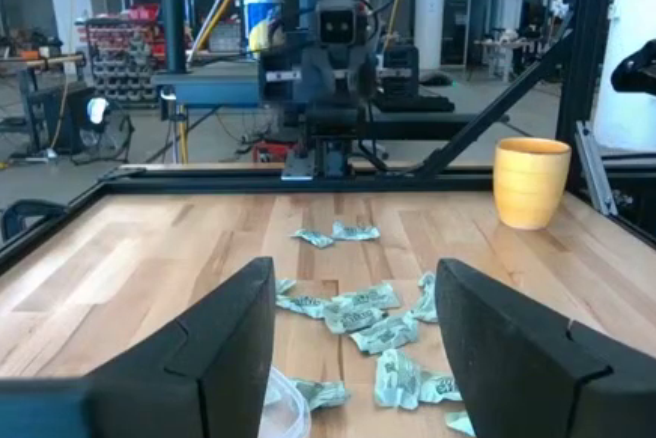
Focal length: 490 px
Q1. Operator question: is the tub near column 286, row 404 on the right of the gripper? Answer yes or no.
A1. no

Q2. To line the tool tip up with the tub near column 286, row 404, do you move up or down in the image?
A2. down

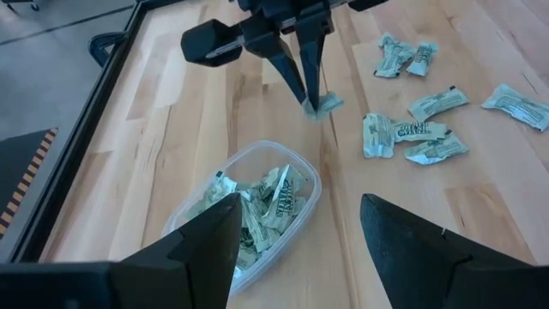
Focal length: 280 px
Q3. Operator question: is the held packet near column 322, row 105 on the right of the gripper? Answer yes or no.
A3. yes

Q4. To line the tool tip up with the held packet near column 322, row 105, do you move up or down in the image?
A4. up

